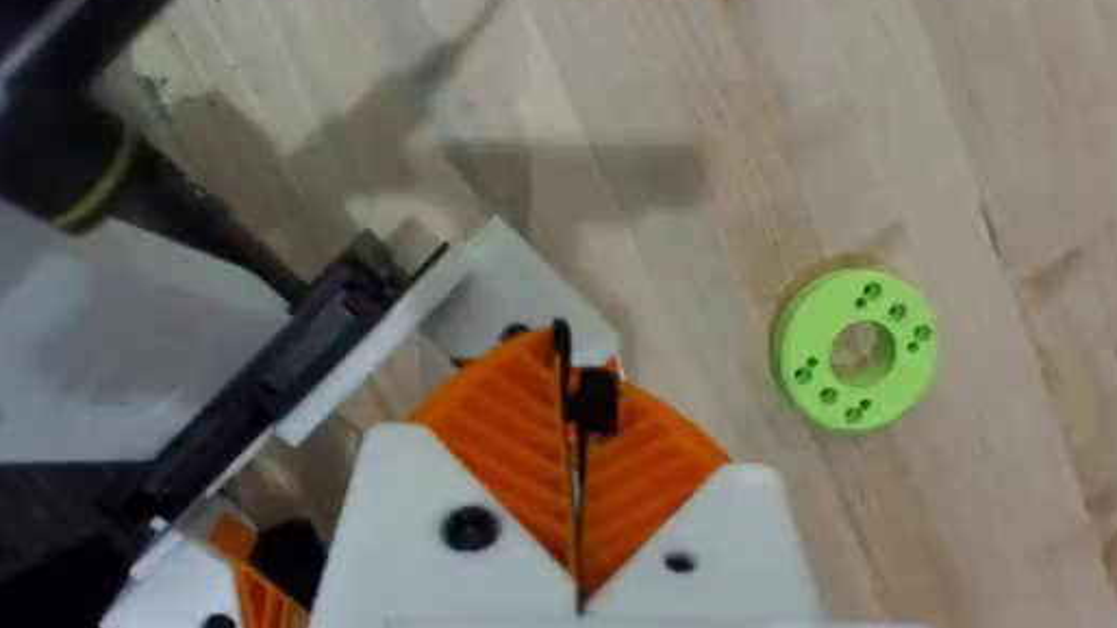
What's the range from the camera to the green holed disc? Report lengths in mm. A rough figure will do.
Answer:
approx. 428 mm
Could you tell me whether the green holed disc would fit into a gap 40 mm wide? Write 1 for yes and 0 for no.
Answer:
0
